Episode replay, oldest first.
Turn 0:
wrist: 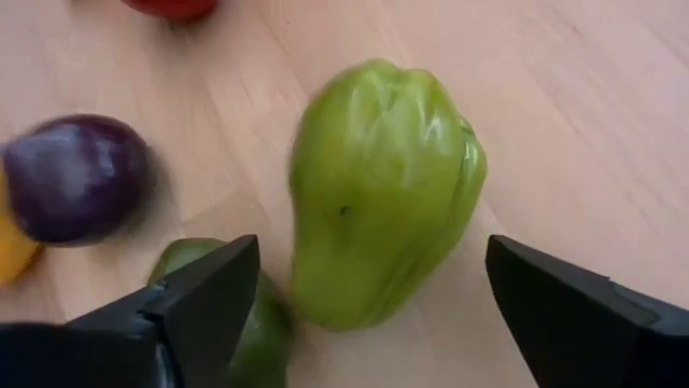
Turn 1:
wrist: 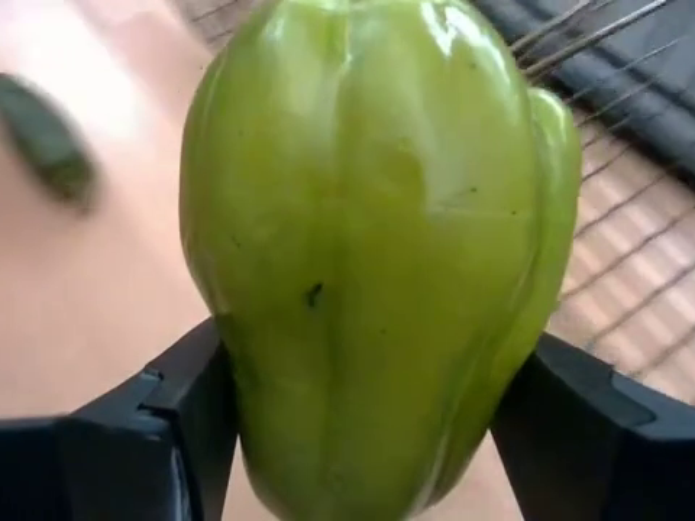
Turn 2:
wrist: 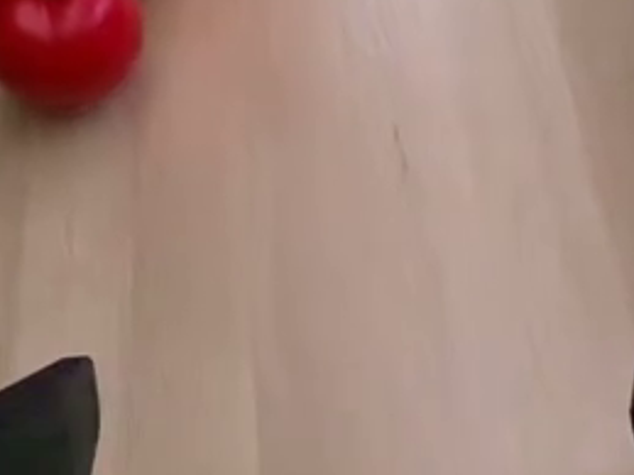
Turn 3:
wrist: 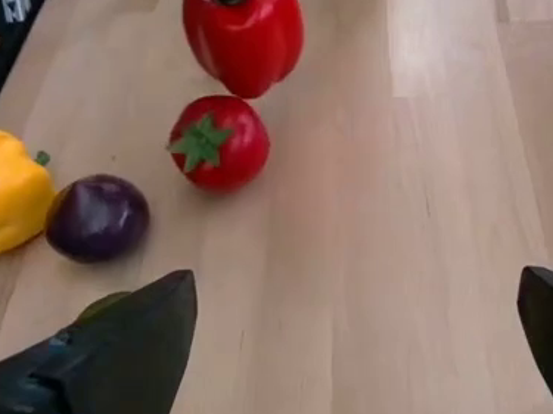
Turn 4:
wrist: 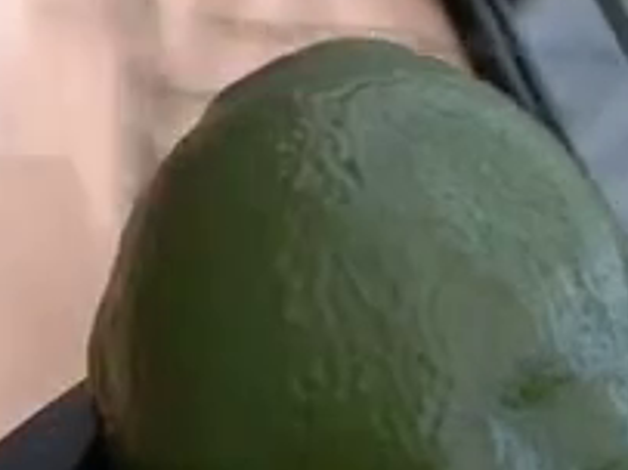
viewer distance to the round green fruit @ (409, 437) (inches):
2.8
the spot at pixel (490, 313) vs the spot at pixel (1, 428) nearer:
spot at pixel (490, 313)
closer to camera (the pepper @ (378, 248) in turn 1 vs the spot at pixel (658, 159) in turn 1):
pepper @ (378, 248) in turn 1
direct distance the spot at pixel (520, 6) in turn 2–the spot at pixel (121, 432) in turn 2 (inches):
10.1
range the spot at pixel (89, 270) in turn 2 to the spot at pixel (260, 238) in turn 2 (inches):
2.8
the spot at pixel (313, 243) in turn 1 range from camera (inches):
2.9
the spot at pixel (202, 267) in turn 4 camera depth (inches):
3.2
